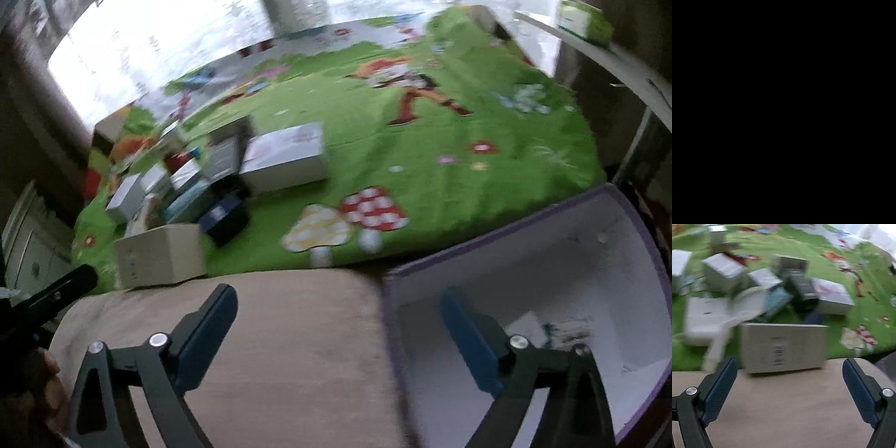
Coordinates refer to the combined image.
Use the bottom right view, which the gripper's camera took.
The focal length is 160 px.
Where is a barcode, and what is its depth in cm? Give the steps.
Position in the image: (780, 349)
Edges: (779, 345), (779, 365)
Apparent span = 365 - 345 = 20 px
True span ~ 2.1 cm
Depth = focal length * true span / apparent span = 160 * 2.1 / 20 = 16.8 cm
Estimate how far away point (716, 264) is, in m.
0.23
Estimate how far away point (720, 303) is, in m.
0.23
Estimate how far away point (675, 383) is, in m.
0.13
